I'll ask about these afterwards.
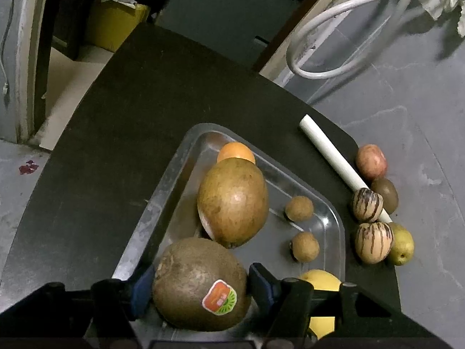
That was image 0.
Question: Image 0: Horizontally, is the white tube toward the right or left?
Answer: Right

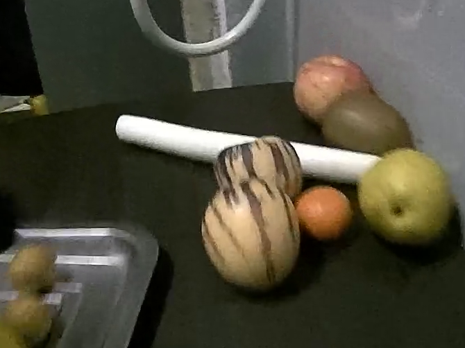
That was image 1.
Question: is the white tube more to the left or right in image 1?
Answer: Right

